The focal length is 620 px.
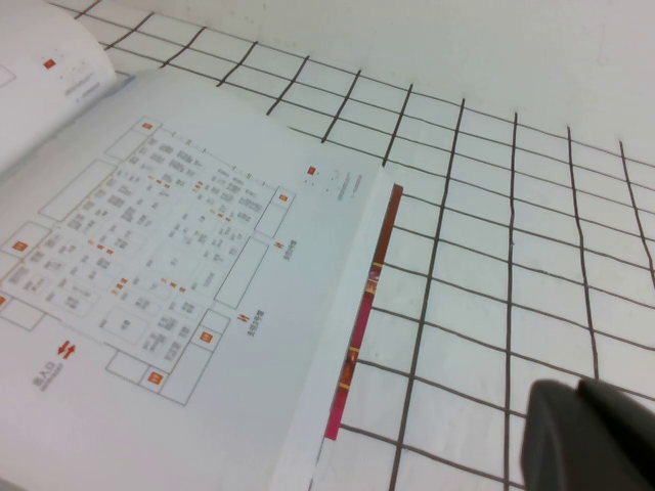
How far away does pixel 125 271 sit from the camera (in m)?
0.309

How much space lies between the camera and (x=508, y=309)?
363 millimetres

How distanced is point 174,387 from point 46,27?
32.0 centimetres

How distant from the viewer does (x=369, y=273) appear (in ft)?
1.145

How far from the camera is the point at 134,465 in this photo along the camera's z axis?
0.238m

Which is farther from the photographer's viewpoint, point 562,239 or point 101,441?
point 562,239

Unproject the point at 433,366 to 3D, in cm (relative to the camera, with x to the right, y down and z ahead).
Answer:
(5.5, 5.5, 31.8)

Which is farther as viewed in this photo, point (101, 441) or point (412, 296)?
point (412, 296)

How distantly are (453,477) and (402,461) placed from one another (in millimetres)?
23

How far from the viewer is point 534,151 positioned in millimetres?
518

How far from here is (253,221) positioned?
0.357 m

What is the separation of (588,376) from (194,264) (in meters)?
0.217

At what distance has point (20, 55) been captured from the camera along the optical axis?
0.426m

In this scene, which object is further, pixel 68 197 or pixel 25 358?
pixel 68 197

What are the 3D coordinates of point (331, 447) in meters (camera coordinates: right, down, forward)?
(0.002, 0.082, 0.270)

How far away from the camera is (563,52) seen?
519mm

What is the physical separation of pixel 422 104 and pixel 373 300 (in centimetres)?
26.2

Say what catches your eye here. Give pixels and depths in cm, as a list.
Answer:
- book [183,267]: 31.9 cm
